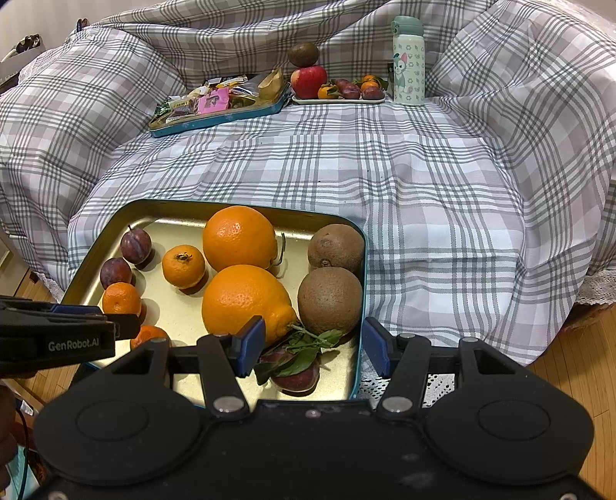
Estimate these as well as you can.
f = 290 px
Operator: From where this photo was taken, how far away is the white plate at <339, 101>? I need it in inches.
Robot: It's about 19.7 inches away.
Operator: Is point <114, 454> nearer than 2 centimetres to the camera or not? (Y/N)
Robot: N.
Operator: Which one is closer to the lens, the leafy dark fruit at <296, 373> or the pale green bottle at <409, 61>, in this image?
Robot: The leafy dark fruit.
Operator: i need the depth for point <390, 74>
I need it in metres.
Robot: The camera is 0.522 metres from point <390, 74>.
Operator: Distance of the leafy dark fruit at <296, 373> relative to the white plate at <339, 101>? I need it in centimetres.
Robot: It comes to 49.2 centimetres.
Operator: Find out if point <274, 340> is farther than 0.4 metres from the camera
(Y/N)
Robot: N.
